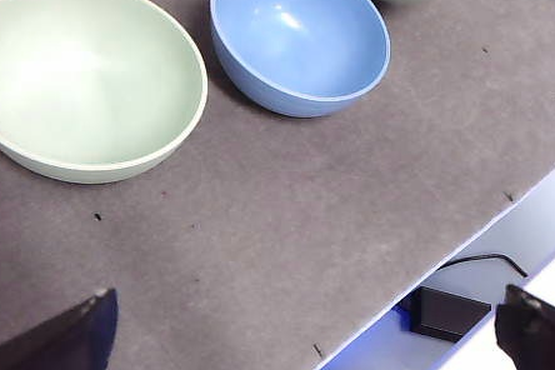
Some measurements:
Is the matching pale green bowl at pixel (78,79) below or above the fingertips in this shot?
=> The matching pale green bowl at pixel (78,79) appears above the fingertips in the shot.
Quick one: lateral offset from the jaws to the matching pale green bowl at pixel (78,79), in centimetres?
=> 15.6 cm to the left to line up with the matching pale green bowl at pixel (78,79).
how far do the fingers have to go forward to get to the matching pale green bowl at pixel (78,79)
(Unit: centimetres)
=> Approx. 27.8 cm.
